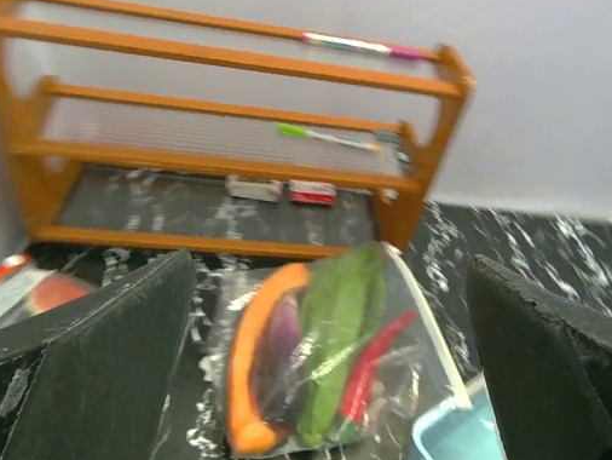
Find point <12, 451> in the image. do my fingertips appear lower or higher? Higher
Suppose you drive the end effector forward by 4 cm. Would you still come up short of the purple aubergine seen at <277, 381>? Yes
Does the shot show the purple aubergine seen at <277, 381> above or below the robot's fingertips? Below
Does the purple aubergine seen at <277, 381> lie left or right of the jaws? left
